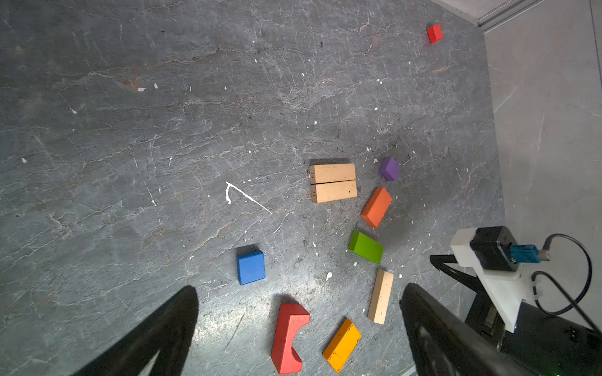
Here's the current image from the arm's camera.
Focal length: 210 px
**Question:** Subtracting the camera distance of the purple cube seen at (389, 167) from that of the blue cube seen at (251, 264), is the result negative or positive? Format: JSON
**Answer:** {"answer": "negative"}

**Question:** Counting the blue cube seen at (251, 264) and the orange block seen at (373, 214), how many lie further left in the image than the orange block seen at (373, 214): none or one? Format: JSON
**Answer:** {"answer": "one"}

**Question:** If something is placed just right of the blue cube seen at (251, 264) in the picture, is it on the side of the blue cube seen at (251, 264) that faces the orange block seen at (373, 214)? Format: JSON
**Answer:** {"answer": "yes"}

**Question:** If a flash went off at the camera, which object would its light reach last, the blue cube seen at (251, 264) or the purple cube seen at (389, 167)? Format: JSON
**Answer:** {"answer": "the purple cube"}

